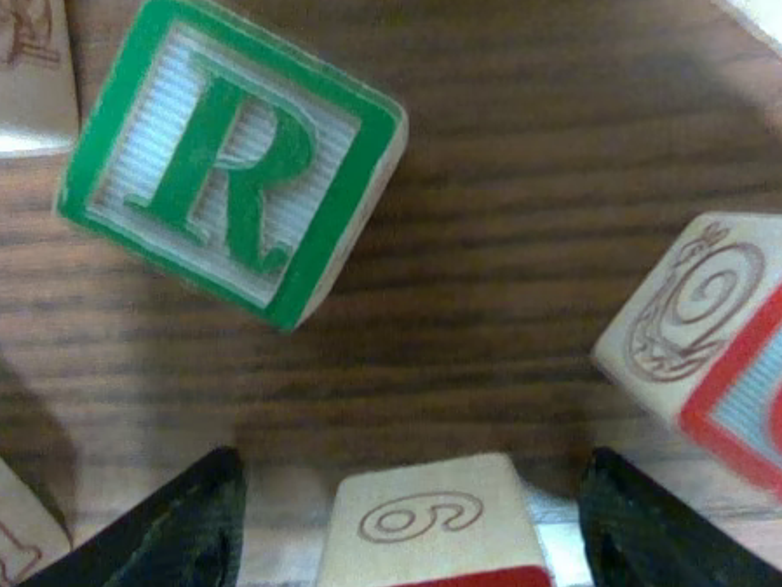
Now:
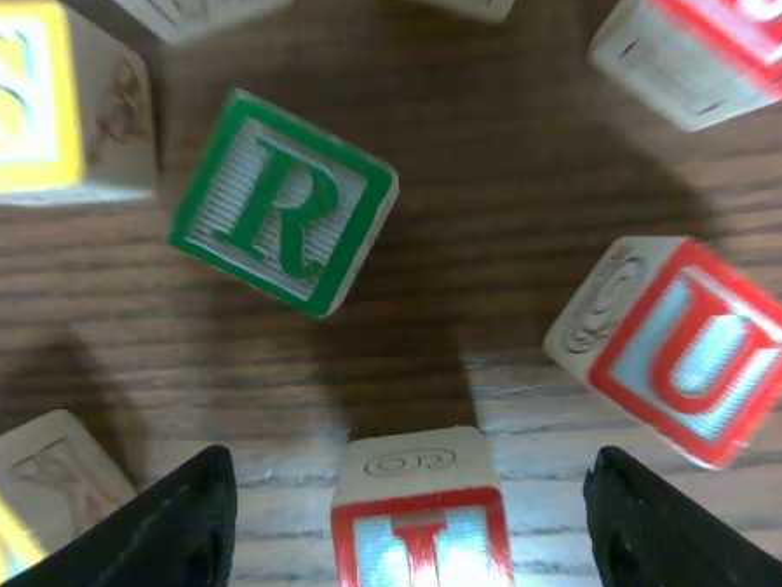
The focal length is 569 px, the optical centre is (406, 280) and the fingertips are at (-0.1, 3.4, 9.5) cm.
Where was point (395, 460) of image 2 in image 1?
[400, 513]
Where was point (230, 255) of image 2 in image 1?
[155, 233]
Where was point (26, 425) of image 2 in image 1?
out of view
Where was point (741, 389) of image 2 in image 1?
out of view
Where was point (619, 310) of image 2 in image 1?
[723, 323]
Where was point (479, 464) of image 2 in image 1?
[515, 522]
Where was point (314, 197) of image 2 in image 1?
[279, 147]
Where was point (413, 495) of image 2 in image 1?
[425, 579]
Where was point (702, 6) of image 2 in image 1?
out of view
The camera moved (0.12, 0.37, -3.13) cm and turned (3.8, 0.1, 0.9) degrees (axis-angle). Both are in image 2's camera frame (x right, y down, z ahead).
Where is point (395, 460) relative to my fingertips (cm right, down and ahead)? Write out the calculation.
Match in image 1: (400, 513)
Lens distortion: small
Without the rotation = (400, 513) rotated by (-3.8, -0.1, -0.9) degrees = (403, 558)
Shift in y = 558 − 460 = 98 px
Pixels from centre = 558 − 280 = 278 px
Depth = (focal length × move down − pixels from centre × move ahead) / shift = (569 × 0.37 − 278 × (-3.13)) / 98 = (210.53 − (-870.14)) / 98 = 1080.67 / 98 = 11.0 cm
Right of the camera = (x − centre x) × depth / focal length = (395 − 406) × 11.0 / 569 = -0.2 cm
Down from the camera = (y − centre y) × depth / focal length = (460 − 280) × 11.0 / 569 = 3.5 cm
From the fingertips = (right, down, depth) − fingertips = (-0.2, 3.5, 11.0) − (-0.1, 3.4, 9.5) = (-0.1, 0.1, 1.5) cm
Would closing now pinch that exact spot? maybe
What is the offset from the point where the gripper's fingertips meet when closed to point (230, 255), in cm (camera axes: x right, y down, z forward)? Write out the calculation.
Match in image 1: (155, 233)
Lens distortion: small
Without the rotation = (155, 233) rotated by (-3.8, -0.1, -0.9) degrees = (154, 275)
Shift in x = 154 − 230 = -76 px
Pixels from centre = 154 − 406 = -252 px
Depth = (focal length × move right − pixels from centre × move ahead) / shift = (569 × 0.12 − (-252) × (-3.13)) / (-76) = (68.28 − 788.76) / (-76) = -720.48 / (-76) = 9.5 cm
Right of the camera = (x − centre x) × depth / focal length = (230 − 406) × 9.5 / 569 = -2.9 cm
Down from the camera = (y − centre y) × depth / focal length = (255 − 280) × 9.5 / 569 = -0.4 cm
From the fingertips = (right, down, depth) − fingertips = (-2.9, -0.4, 9.5) − (-0.1, 3.4, 9.5) = (-2.8, -3.8, 0.0) cm
Would closing now pinch that exact spot? no
